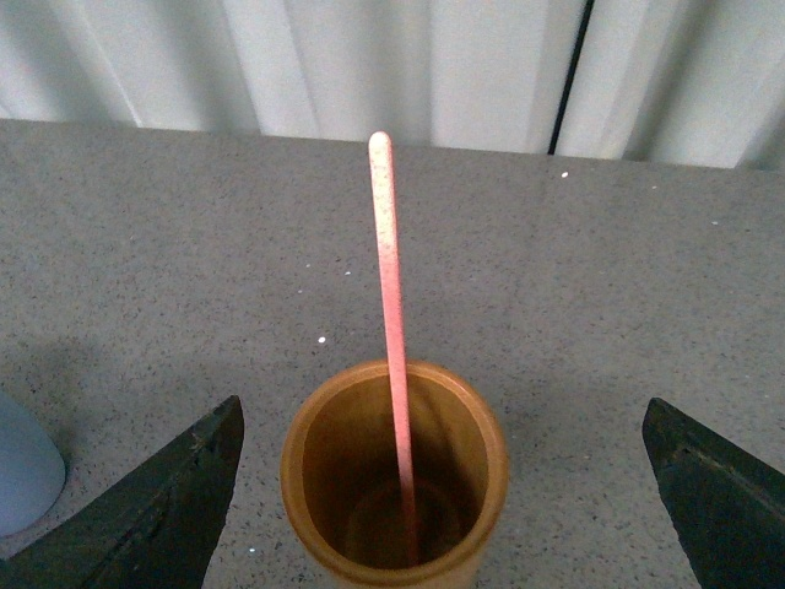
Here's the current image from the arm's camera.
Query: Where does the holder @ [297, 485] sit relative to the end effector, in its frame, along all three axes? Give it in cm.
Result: 4.1 left; 7.2 down; 4.0 forward
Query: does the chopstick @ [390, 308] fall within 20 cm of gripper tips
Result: yes
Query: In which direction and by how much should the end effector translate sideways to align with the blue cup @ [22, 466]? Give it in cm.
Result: 20.6 left
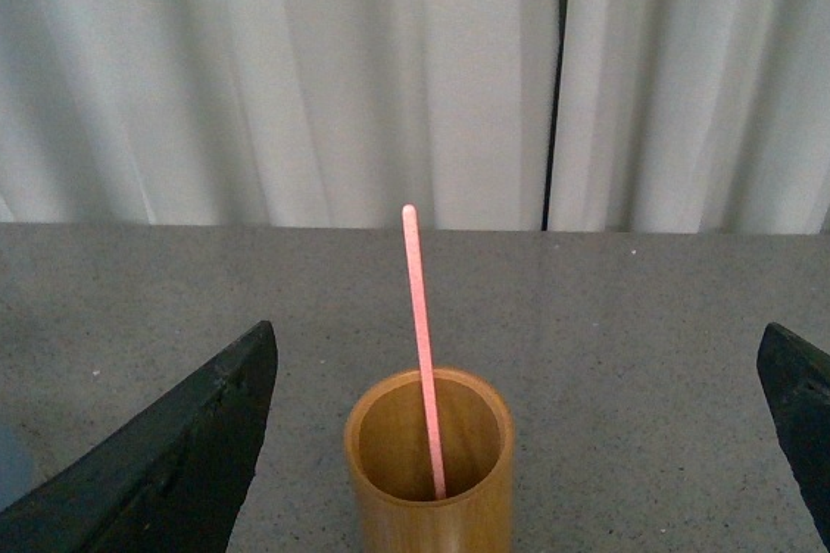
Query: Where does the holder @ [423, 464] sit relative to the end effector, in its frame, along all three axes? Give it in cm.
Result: 2.8 left; 22.0 down; 13.6 forward
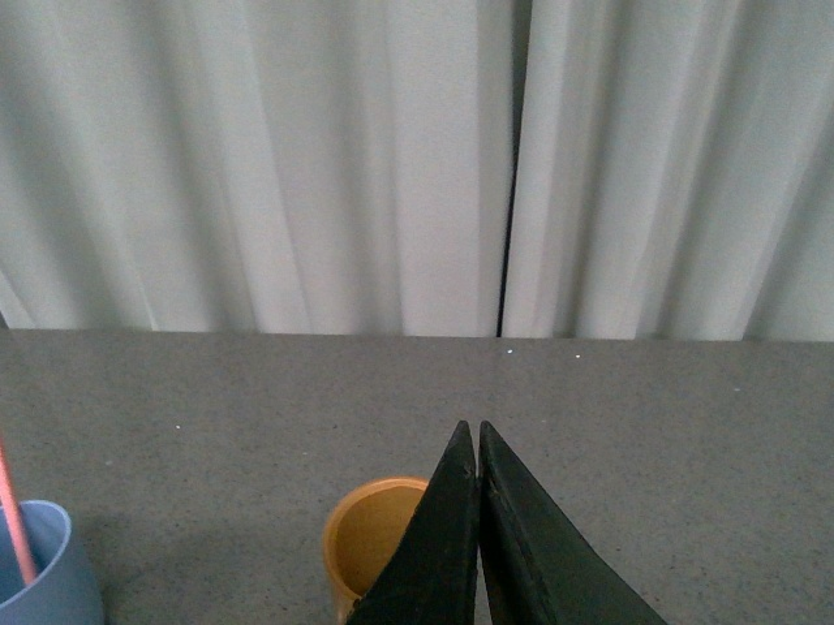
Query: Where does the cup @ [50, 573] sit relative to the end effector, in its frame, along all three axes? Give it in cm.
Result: 20.7 left; 18.9 down; 9.5 forward
